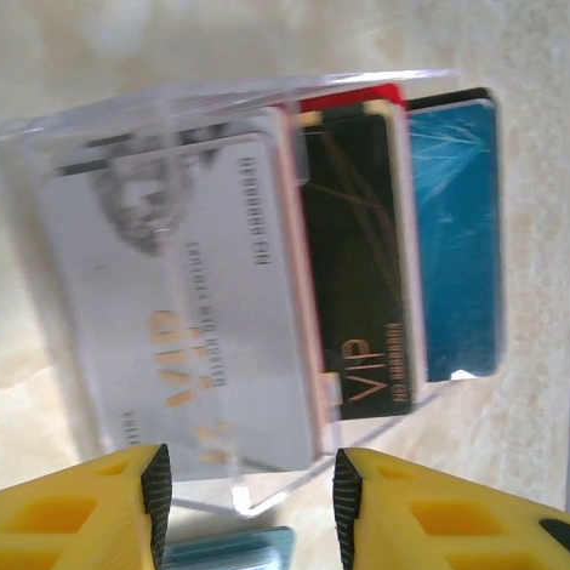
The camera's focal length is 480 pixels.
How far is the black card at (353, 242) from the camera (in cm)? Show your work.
True size ~ 8.7 cm
Opposite edges: (343, 107), (367, 416)
Size in the image = sqrt((367 - 343)**2 + (416 - 107)**2) = 310 px
Distance = focal length * true size / size in the image = 480 * 8.7 / 310 = 13.5 cm
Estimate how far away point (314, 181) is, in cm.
12.3
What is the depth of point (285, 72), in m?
0.183
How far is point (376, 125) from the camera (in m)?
0.120
